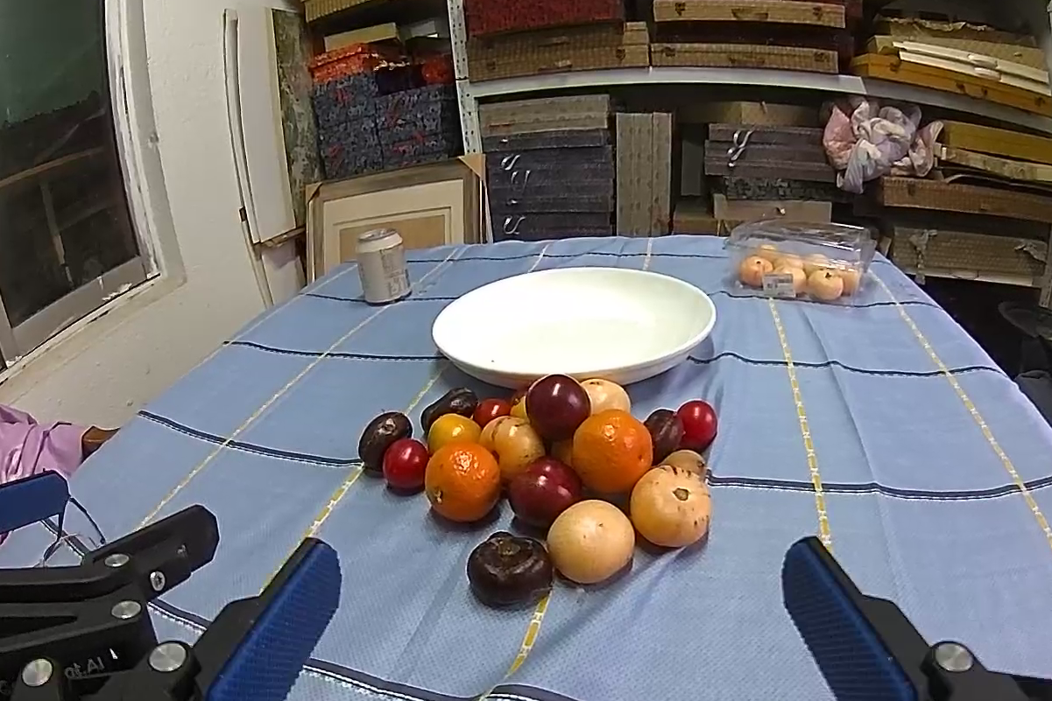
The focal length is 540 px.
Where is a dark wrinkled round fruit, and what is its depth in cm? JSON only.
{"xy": [509, 568], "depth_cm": 25.2}
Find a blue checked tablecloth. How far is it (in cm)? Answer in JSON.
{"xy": [875, 431], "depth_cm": 34.5}
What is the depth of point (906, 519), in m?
0.267
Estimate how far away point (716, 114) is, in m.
1.358
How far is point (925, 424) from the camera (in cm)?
34.1
